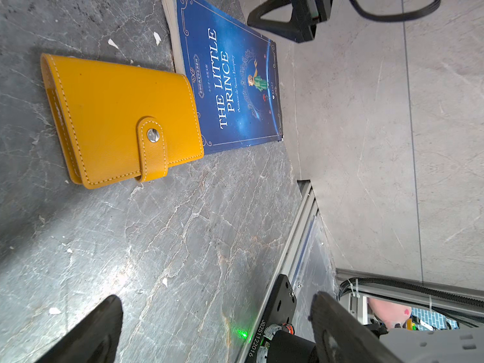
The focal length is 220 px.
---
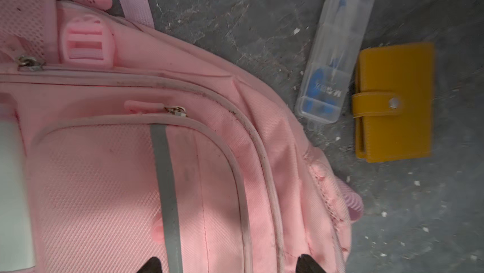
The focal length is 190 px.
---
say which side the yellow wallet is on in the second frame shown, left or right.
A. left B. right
B
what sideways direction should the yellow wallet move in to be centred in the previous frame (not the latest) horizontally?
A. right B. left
A
